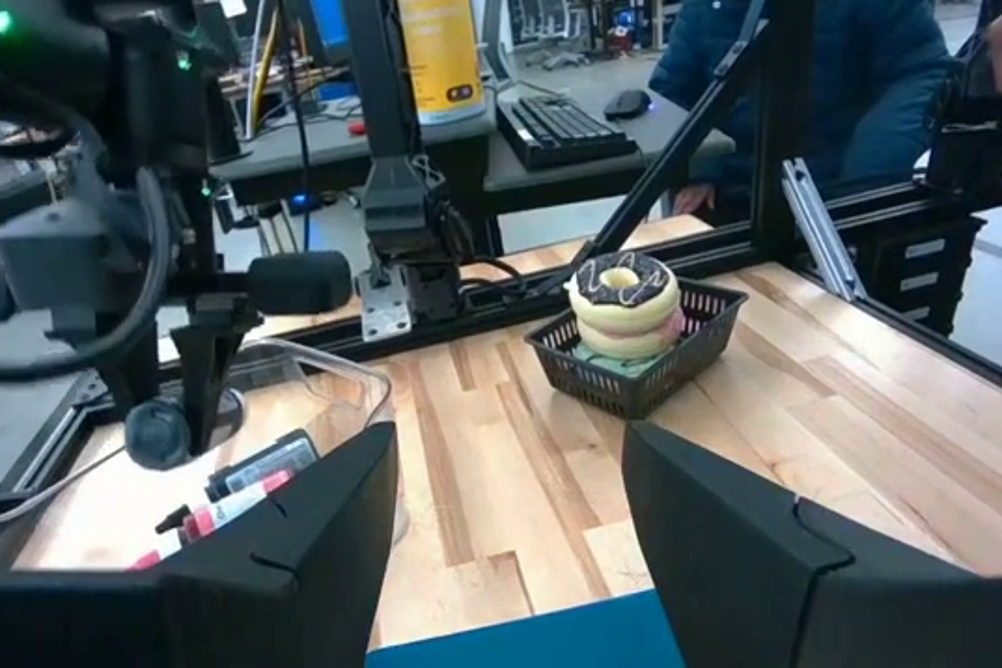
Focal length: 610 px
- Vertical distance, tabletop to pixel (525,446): 0 centimeters.
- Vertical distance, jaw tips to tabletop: 23 centimeters.
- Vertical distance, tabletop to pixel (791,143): 12 centimeters.
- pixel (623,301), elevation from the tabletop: 9 centimeters.
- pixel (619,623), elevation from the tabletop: 6 centimeters.
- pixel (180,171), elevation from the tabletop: 26 centimeters.
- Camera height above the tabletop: 31 centimeters.
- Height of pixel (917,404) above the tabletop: 0 centimeters.
